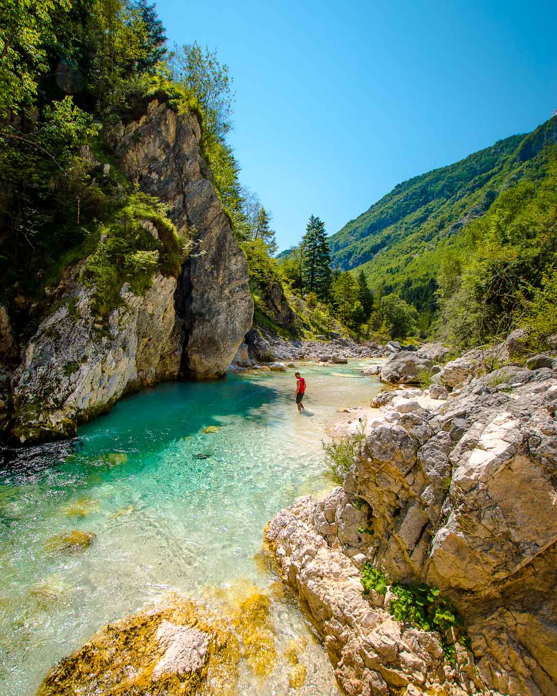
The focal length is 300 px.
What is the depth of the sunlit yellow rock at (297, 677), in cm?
396.6
